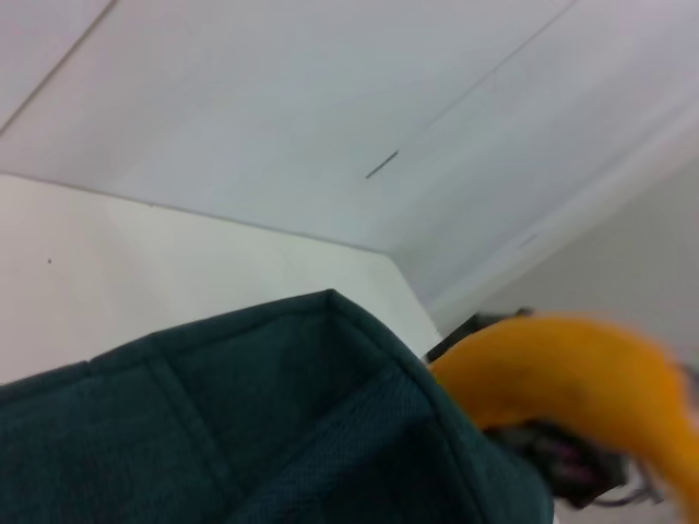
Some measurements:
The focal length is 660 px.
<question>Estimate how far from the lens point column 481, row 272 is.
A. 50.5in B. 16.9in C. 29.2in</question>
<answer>A</answer>
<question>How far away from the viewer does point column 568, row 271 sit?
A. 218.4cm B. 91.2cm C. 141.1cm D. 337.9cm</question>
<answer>C</answer>
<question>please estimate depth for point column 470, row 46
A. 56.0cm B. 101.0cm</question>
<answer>A</answer>
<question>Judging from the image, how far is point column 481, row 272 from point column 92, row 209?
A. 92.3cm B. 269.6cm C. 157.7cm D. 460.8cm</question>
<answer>A</answer>
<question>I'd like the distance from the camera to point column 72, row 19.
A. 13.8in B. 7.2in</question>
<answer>A</answer>
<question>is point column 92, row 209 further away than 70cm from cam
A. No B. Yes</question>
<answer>A</answer>
